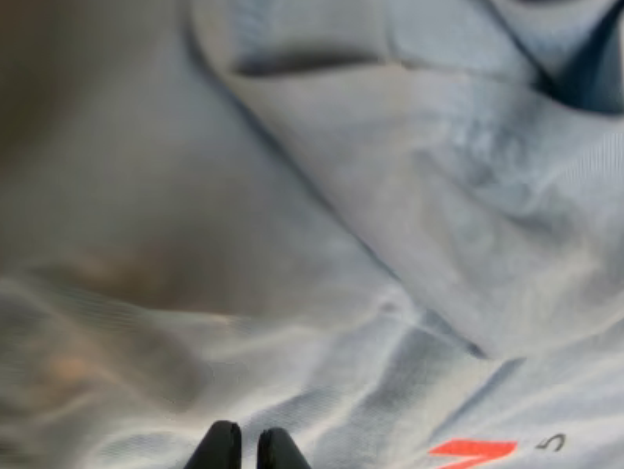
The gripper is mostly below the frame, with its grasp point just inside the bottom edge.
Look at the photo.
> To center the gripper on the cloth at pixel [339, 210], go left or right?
Right.
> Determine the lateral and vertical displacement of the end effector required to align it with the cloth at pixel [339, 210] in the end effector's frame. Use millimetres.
Right: 21 mm; up: 31 mm.
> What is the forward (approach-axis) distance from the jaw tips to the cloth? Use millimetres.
42 mm.
